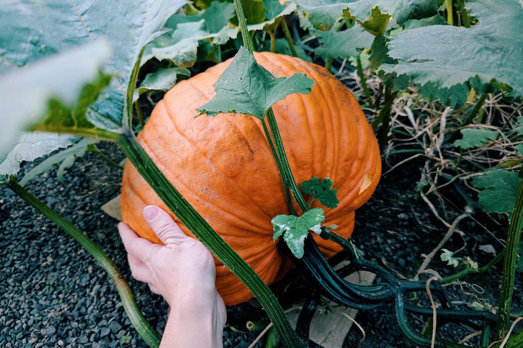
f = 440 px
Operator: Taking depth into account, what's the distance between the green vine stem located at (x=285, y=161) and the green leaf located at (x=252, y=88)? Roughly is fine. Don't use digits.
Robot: Ten centimetres.
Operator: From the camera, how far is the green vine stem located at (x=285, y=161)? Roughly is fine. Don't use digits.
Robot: Fifty-seven centimetres.
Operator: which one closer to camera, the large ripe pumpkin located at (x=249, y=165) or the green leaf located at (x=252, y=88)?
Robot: The green leaf.
